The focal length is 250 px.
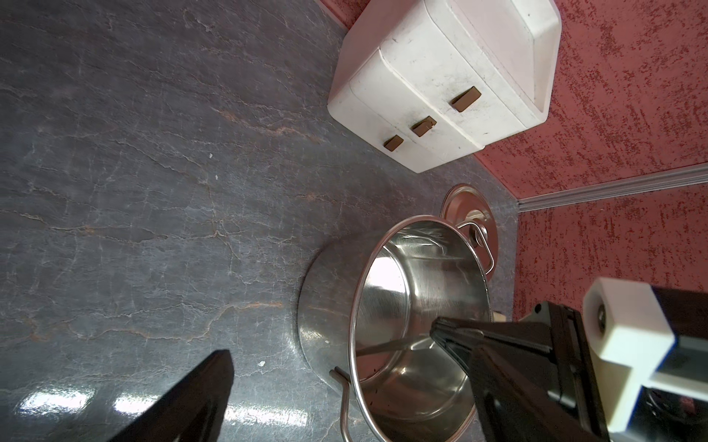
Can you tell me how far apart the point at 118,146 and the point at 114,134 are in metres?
0.014

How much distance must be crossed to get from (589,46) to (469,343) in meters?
0.578

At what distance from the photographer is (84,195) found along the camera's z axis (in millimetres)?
271

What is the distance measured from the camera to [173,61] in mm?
335

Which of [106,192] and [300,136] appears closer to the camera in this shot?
[106,192]

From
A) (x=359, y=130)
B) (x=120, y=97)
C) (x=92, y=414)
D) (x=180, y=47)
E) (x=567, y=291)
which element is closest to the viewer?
(x=92, y=414)

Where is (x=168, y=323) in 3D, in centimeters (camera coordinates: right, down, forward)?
(-21.8, 11.6, 29.6)

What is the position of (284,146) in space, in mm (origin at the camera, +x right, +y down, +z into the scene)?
(-110, -112, 410)

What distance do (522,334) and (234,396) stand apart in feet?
1.117

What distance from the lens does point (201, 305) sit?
0.317 metres

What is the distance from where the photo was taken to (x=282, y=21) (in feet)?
1.435

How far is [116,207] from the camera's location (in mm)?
284

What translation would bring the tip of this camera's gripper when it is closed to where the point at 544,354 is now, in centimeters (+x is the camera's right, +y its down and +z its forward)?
(13.8, 4.1, 8.3)

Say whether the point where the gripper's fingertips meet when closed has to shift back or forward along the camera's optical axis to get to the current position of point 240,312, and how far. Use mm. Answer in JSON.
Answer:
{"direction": "forward", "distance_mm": 246}

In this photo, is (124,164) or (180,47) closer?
(124,164)

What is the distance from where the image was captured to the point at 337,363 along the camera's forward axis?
27.2 cm

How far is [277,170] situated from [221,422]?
347 millimetres

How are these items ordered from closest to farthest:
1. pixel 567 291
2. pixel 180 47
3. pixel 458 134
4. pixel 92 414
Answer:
pixel 92 414 → pixel 180 47 → pixel 458 134 → pixel 567 291

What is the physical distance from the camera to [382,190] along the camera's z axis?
0.518 meters

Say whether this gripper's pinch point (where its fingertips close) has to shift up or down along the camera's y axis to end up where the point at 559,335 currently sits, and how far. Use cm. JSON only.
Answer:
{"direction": "down", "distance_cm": 3.0}

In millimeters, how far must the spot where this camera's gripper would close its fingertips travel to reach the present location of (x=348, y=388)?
189

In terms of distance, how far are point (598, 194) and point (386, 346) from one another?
78.0 centimetres

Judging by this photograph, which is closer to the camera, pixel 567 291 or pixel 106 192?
pixel 106 192

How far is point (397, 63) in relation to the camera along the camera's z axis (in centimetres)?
34.2

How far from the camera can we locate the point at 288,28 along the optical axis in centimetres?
44.3

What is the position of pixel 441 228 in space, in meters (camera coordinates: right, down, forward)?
(0.131, 0.013, 0.365)

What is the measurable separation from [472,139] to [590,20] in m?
0.261
